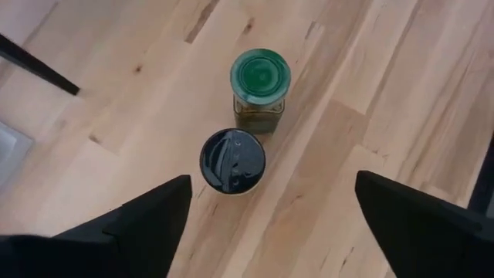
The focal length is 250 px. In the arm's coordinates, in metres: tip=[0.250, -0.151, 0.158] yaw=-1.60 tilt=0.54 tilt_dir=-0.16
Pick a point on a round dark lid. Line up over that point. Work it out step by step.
Round dark lid: pixel (232, 153)
Spot straight below the gripper: (258, 186)
Error right in the image ≈ -0.018 m
Error up in the image ≈ 0.022 m
Image right, in the arm's axes = (cos(yaw), sin(yaw)) = (cos(-1.60), sin(-1.60)) = (-0.029, -1.000)
Image up, in the arm's axes = (-sin(yaw), cos(yaw)) = (1.000, -0.029)
Move = error right · image right + error up · image up = -0.018 · (-0.029, -1.000) + 0.022 · (1.000, -0.029) = (0.023, 0.017) m
New position = tip + move = (0.250, -0.151) + (0.023, 0.017) = (0.273, -0.134) m
Length of the move = √(0.023² + 0.017²) = 0.029 m
Lined up before moving (within 0.02 m)? 0.029 ≥ 0.02, so no
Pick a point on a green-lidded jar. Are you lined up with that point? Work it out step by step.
Green-lidded jar: pixel (259, 72)
Spot straight below the gripper: (258, 186)
Error right in the image ≈ 0.002 m
Error up in the image ≈ 0.082 m
Image right, in the arm's axes = (cos(yaw), sin(yaw)) = (cos(-1.60), sin(-1.60)) = (-0.029, -1.000)
Image up, in the arm's axes = (-sin(yaw), cos(yaw)) = (1.000, -0.029)
Move = error right · image right + error up · image up = 0.002 · (-0.029, -1.000) + 0.082 · (1.000, -0.029) = (0.082, -0.004) m
New position = tip + move = (0.250, -0.151) + (0.082, -0.004) = (0.332, -0.155) m
Length of the move = √(0.082² + (-0.004)²) = 0.082 m
Lined up (within 0.02 m)? 0.082 ≥ 0.02, so no
